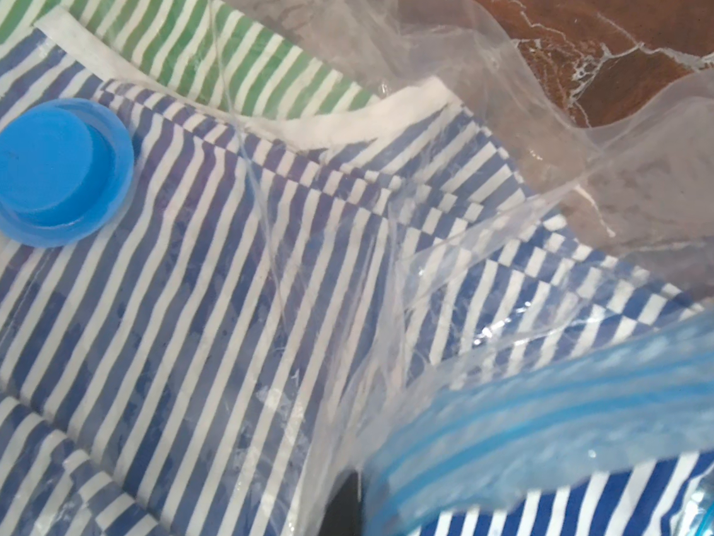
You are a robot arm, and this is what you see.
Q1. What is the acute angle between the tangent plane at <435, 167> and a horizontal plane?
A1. 4 deg.

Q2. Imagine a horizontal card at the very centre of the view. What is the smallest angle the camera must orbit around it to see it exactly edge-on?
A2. 80 deg.

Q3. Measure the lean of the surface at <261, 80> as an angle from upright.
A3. 88 deg.

